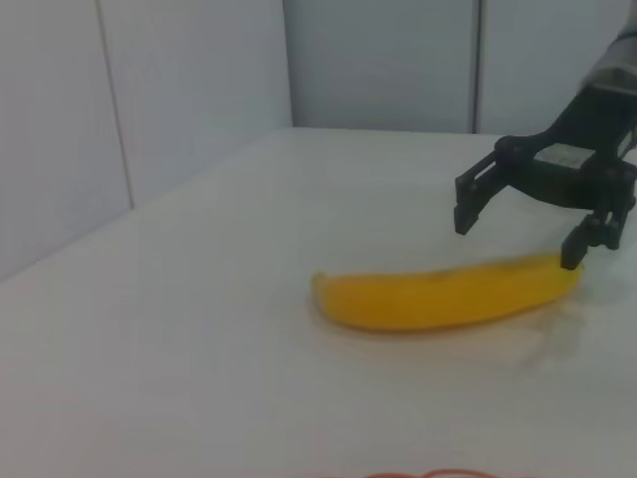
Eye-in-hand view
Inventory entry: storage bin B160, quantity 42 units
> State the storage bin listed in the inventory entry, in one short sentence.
The storage bin listed is B160.
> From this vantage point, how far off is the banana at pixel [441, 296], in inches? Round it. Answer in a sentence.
Seen from the camera, the banana at pixel [441, 296] lies at a depth of 20 inches.
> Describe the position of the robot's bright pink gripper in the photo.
The gripper is black rather than pink, and it is at the upper right.
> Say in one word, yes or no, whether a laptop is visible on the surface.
No
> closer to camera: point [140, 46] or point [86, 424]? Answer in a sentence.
Out of point [140, 46] and point [86, 424], closest to the camera is point [86, 424].
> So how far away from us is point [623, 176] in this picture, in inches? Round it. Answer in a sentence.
The z-distance from the camera to point [623, 176] is 20 inches.
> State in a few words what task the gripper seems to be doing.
Picking up an object
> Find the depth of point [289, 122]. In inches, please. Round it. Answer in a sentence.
Point [289, 122] lies at roughly 43 inches from the camera.
